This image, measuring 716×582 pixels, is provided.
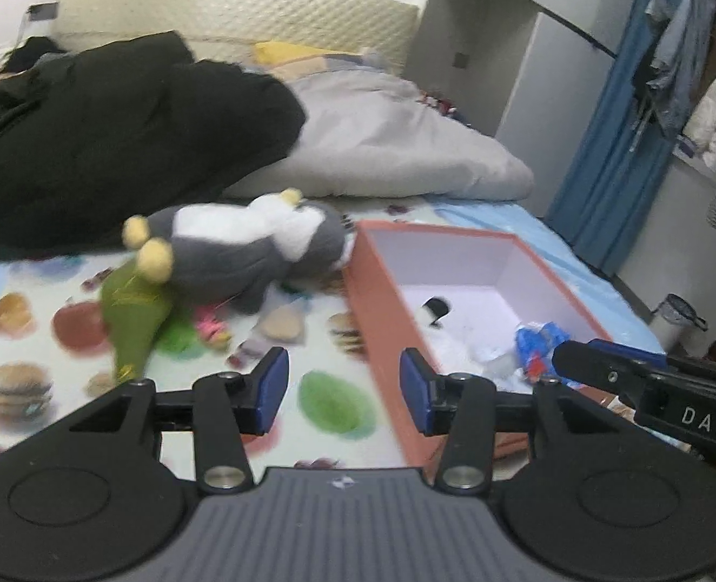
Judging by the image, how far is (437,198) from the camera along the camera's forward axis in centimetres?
100.7

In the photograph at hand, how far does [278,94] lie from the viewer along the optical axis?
2.114 feet

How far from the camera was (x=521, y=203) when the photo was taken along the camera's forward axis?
7.668 ft

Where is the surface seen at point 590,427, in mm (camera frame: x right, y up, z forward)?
(53, -32, 78)

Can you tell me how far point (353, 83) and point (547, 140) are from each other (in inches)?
52.99

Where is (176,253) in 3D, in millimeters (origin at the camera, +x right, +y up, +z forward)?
(-214, 42, 443)

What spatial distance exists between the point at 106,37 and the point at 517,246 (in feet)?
6.204

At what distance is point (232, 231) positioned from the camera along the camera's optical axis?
496 mm

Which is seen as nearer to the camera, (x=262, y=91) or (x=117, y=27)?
(x=262, y=91)

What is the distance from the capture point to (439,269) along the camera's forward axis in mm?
685

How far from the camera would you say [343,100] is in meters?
1.212

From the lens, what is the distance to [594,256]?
7.274ft

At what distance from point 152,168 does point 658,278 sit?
255.6 cm

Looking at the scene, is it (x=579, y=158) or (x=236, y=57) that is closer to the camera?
(x=236, y=57)

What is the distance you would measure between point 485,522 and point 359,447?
39.6 centimetres

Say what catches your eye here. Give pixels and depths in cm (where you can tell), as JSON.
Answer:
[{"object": "black coat", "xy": [113, 123], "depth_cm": 52.1}, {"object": "bin", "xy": [675, 312], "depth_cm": 164.4}, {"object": "green soft toy", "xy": [134, 312], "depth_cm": 42.1}, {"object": "open orange box", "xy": [383, 302], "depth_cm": 49.6}, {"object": "fruit-print mat", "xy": [21, 334], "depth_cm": 37.7}, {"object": "grey duvet", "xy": [389, 139]}]

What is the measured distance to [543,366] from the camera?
0.533m

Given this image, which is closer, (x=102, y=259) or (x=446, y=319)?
(x=102, y=259)
